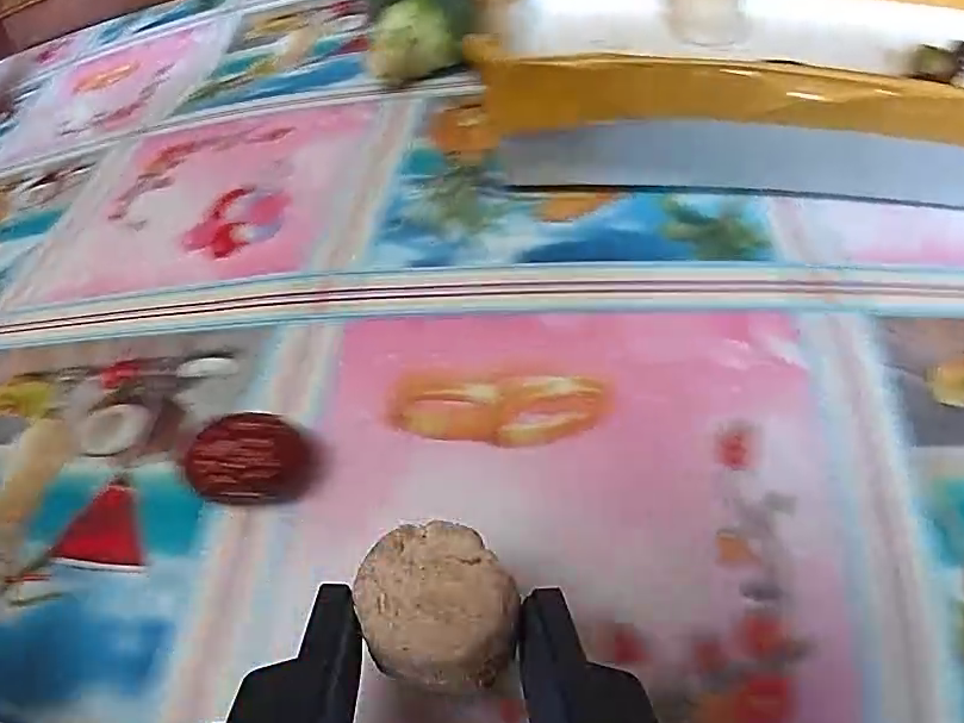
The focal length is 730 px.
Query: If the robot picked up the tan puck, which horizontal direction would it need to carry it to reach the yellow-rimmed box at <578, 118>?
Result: Right
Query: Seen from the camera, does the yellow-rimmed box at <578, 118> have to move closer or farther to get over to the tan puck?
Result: Closer
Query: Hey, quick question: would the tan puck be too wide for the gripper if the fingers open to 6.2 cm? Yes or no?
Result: No
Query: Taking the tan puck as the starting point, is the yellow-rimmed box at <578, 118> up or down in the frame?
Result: Up
